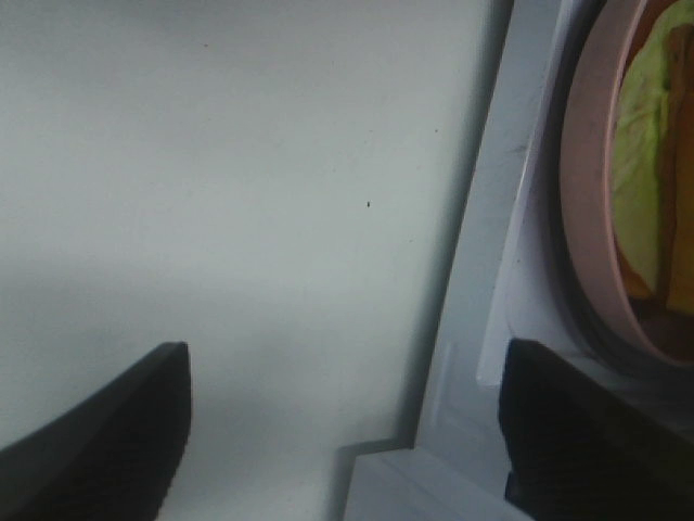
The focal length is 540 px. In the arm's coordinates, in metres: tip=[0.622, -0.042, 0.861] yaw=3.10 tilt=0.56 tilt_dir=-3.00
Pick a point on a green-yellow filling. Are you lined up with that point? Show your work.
Green-yellow filling: pixel (640, 185)
Going straight down, the gripper lands at: (192, 254)
Gap right in the image ≈ 0.180 m
Gap up in the image ≈ 0.024 m
Image right, in the arm's axes = (cos(yaw), sin(yaw)) = (cos(3.10), sin(3.10)) = (-0.999, 0.042)
Image up, in the arm's axes = (-sin(yaw), cos(yaw)) = (-0.042, -0.999)
Move = gap right × image right + gap up × image up = 0.180 × (-0.999, 0.042) + 0.024 × (-0.042, -0.999) = (-0.181, -0.016) m
Target = tip + move = (0.622, -0.042) + (-0.181, -0.016) = (0.441, -0.058) m
Distance to move = √((-0.181)² + (-0.016)²) = 0.182 m
Lined up (within 0.02 m)? 0.182 ≥ 0.02, so no
